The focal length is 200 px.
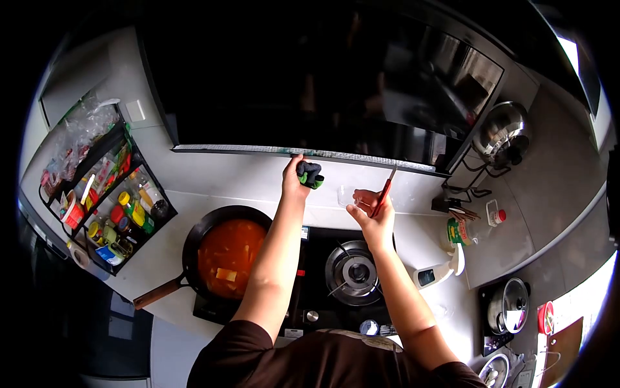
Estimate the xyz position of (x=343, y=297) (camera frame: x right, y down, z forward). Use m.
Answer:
(0.081, 0.349, 0.614)

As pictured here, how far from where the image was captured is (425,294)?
633mm

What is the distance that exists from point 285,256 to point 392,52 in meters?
2.22

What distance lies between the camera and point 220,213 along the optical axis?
62.3cm

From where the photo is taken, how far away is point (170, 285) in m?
0.41

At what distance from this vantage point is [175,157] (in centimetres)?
72.9

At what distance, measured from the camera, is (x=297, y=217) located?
44.1cm

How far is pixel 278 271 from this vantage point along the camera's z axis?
354 mm

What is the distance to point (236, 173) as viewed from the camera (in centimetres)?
79.7

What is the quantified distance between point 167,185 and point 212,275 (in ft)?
2.00

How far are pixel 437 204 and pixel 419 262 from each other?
269 millimetres

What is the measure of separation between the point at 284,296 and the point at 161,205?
75.6 centimetres

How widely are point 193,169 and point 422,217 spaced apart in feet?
3.51

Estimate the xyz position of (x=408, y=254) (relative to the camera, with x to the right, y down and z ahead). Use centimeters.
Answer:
(36.8, 24.6, 74.8)

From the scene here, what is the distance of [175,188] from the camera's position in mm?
803

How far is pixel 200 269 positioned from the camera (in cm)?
51.2

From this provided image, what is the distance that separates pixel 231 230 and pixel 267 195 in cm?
28.2

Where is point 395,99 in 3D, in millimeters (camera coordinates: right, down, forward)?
(618, -785, 1405)
